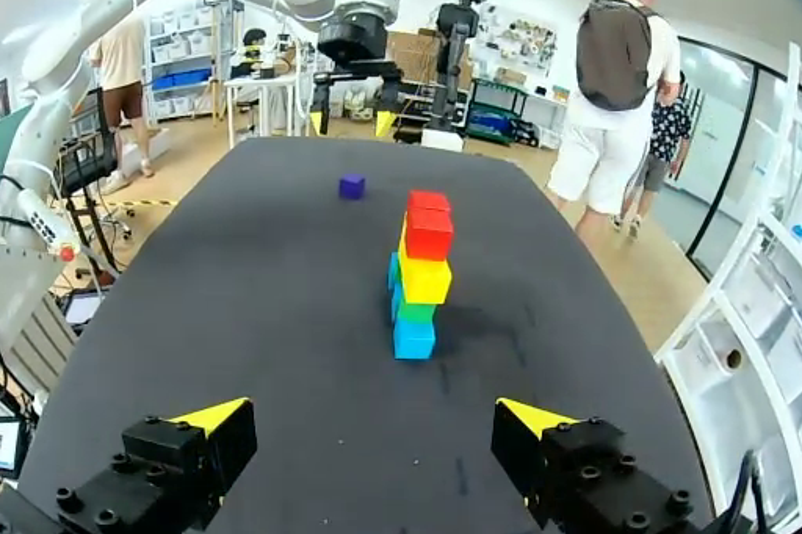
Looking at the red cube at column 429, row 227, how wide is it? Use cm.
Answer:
~3.4 centimeters.
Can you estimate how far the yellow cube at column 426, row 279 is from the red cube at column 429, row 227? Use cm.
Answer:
~3.9 centimeters.
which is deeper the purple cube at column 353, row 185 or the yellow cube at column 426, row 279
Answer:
The purple cube.
